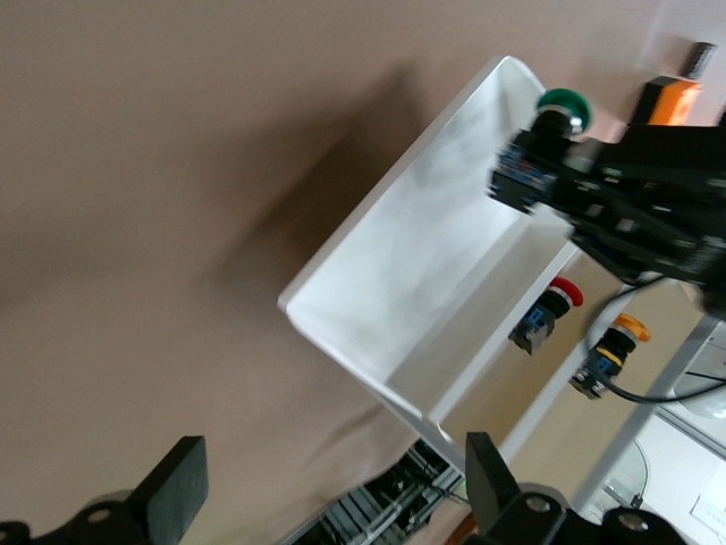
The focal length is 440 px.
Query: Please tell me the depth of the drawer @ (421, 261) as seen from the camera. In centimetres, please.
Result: 40.2 cm
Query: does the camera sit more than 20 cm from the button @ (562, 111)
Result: yes
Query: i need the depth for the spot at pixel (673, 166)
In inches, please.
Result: 9.5 in
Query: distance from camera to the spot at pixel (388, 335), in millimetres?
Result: 425 mm
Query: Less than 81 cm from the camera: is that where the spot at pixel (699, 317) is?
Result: yes
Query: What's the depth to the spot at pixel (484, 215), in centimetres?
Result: 43.4 cm
